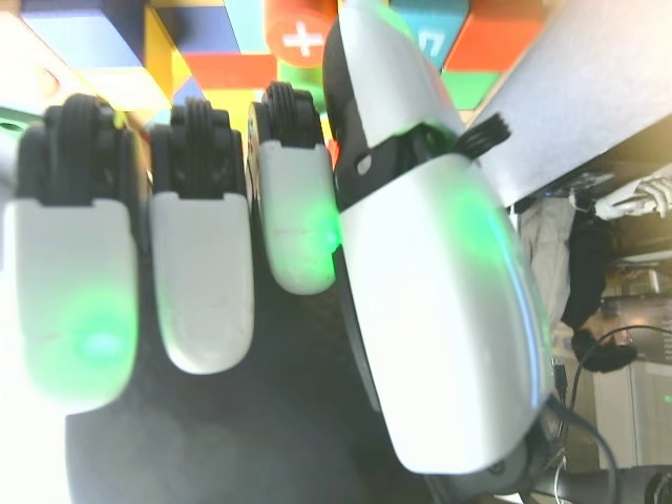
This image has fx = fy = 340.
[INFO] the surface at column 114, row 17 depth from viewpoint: 5 inches
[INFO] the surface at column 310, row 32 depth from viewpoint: 5 inches
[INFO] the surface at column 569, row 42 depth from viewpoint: 7 inches
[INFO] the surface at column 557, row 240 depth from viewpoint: 58 inches
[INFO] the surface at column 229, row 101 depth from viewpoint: 9 inches
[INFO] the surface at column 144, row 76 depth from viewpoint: 6 inches
